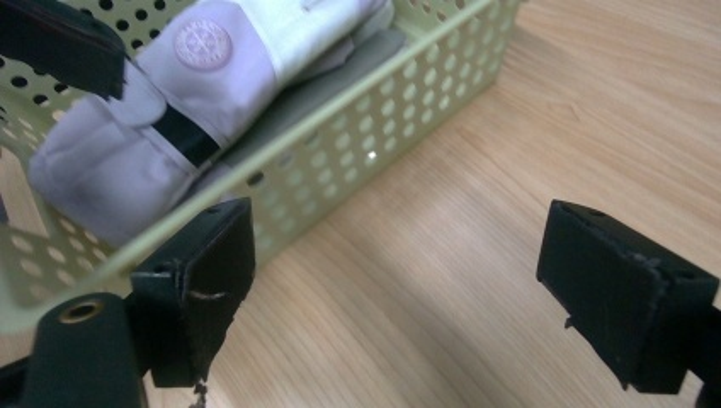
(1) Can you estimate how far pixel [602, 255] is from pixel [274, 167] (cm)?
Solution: Somewhere around 12.1 cm.
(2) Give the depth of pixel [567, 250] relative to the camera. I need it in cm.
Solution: Close to 8.6 cm.
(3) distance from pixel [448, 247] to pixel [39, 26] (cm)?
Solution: Around 19.1 cm, point to point.
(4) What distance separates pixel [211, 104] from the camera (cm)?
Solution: Close to 19.6 cm.
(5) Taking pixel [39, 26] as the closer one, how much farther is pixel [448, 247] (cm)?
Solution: Around 8.9 cm deeper.
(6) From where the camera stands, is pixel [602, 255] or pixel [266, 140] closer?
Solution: Looks like pixel [602, 255].
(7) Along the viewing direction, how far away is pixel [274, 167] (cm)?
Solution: Approximately 15.7 cm.
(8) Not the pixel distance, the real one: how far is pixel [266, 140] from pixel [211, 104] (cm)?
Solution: Roughly 3.6 cm in a straight line.
